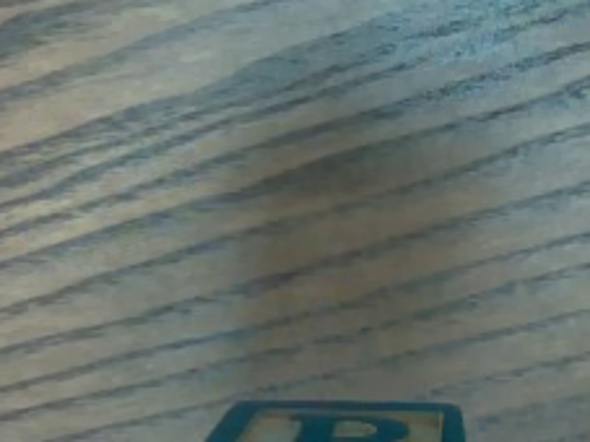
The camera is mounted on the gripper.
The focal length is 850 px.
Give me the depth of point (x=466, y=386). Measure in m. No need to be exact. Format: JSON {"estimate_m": 0.18}
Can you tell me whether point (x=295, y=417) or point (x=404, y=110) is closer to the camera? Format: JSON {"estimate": "point (x=295, y=417)"}
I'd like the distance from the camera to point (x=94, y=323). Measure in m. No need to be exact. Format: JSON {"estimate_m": 0.18}
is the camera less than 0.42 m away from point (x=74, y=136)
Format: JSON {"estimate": true}
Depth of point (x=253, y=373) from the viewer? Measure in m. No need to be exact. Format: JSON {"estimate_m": 0.18}
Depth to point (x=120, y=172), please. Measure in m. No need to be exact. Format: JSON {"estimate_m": 0.18}
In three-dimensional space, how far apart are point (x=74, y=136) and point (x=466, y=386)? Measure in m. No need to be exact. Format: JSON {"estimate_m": 0.10}
